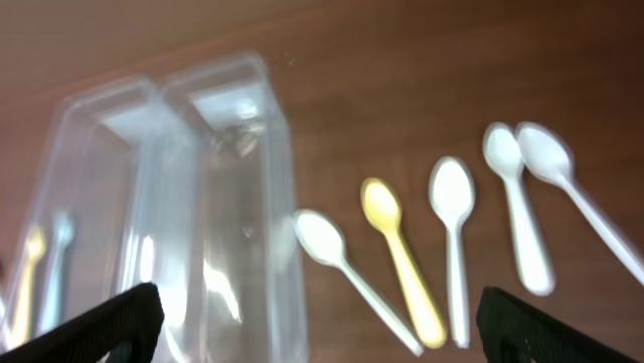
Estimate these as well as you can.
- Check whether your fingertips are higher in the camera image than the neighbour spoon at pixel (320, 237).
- No.
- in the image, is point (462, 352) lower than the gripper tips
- Yes.
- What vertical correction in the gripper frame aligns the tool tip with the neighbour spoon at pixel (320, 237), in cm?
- The TCP, moving up or down in the gripper's frame to center on the neighbour spoon at pixel (320, 237), needs to go 12.6 centimeters down.
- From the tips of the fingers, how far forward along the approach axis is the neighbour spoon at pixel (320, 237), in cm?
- In the gripper's forward direction, the gap from the tips to the neighbour spoon at pixel (320, 237) measures 21.6 centimeters.
